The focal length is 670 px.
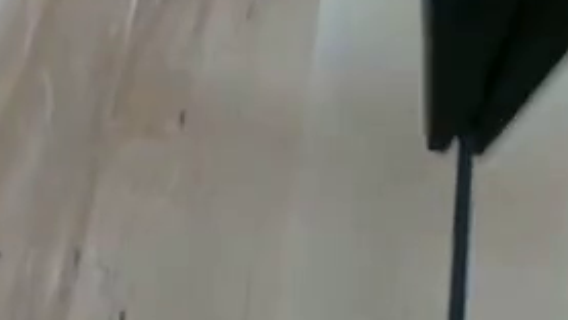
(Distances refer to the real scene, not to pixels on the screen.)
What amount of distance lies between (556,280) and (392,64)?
0.065 metres

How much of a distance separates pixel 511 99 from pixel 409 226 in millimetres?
44

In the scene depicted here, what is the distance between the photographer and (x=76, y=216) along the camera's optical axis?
14.8 centimetres

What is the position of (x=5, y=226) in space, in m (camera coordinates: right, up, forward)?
(-0.060, -0.015, 0.147)

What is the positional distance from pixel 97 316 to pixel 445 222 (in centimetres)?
8.1

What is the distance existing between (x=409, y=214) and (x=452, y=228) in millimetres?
11

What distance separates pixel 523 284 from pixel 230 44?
90 mm

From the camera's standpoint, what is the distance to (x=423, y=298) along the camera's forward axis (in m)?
0.145

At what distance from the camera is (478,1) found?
10.4 centimetres

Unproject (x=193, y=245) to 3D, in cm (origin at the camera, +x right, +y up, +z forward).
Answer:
(-2.0, -1.9, 14.7)

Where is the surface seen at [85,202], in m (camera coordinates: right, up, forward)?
(-0.044, -0.010, 0.150)

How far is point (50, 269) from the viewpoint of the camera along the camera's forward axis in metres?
0.143

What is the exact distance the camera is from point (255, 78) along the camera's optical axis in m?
0.163

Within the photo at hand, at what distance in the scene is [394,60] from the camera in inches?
6.58

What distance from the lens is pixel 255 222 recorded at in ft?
0.492

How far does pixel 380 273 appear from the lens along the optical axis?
0.482ft

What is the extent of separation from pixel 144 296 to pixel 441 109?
0.074 m

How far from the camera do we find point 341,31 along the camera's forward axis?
0.169 metres
